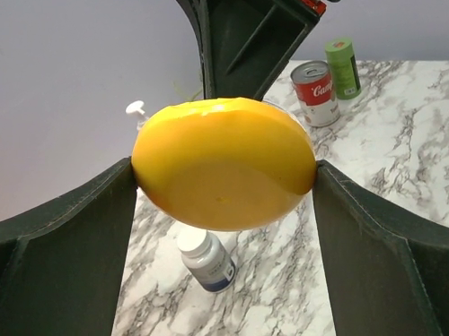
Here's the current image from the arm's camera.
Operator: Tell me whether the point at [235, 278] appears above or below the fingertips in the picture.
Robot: Below.
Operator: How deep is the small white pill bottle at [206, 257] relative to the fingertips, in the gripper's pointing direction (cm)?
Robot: Approx. 6.4 cm.
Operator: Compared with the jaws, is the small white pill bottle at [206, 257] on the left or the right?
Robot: Left.
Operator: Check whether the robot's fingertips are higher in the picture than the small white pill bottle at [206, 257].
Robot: Yes.
